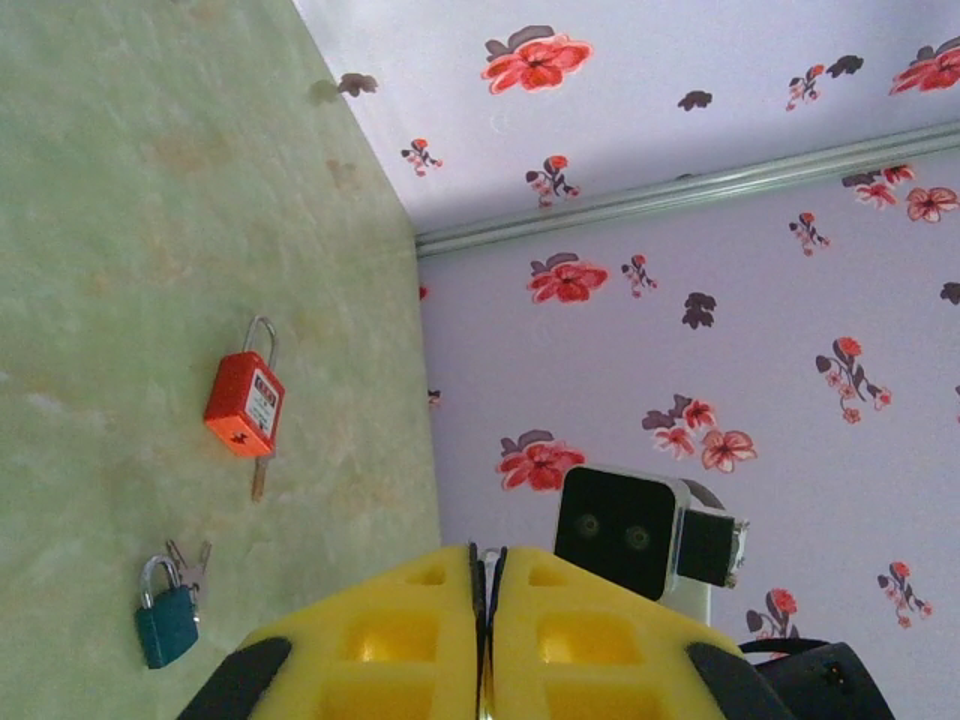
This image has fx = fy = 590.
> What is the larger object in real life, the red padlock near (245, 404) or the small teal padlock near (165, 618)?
the red padlock
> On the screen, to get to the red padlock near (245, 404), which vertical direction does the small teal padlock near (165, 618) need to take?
up
